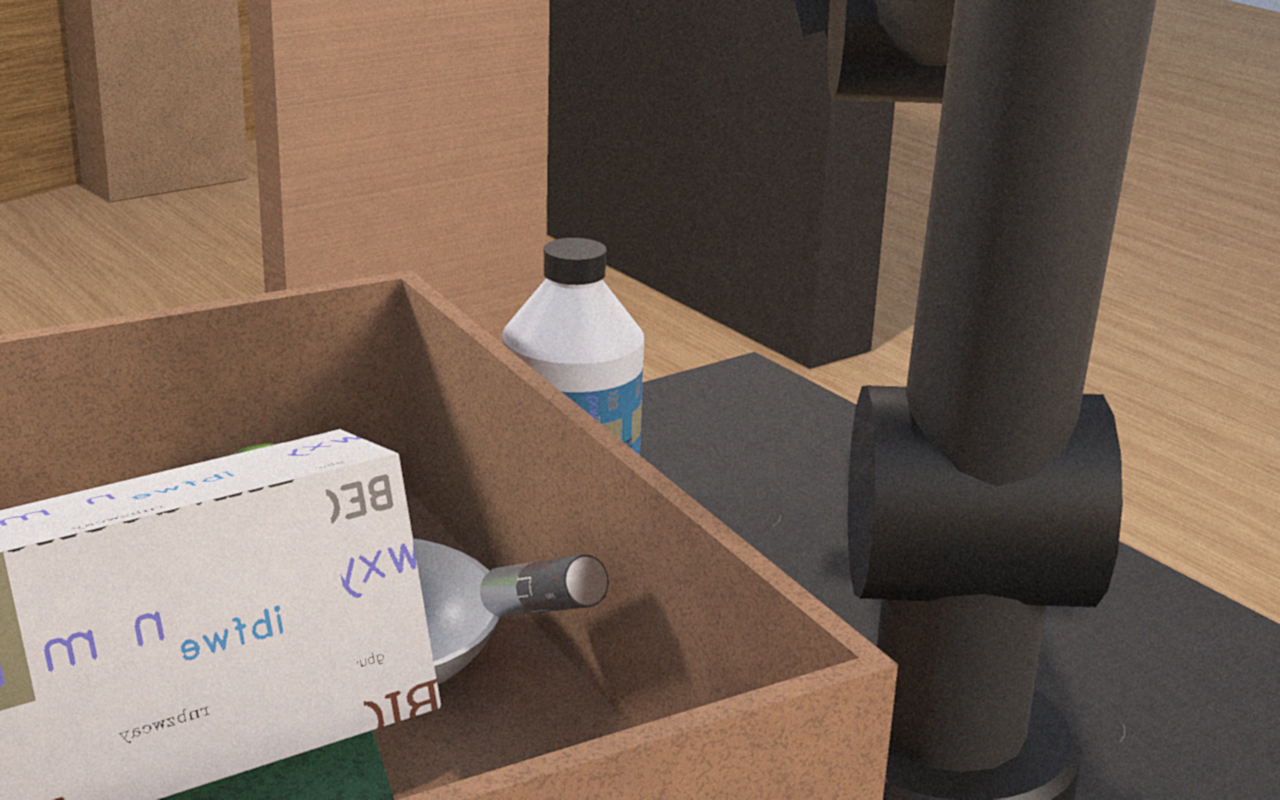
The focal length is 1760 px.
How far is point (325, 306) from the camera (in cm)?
85.9
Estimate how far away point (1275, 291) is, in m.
3.11
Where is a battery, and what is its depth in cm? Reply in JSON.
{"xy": [545, 586], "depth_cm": 70.3}
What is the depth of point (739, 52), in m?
2.68
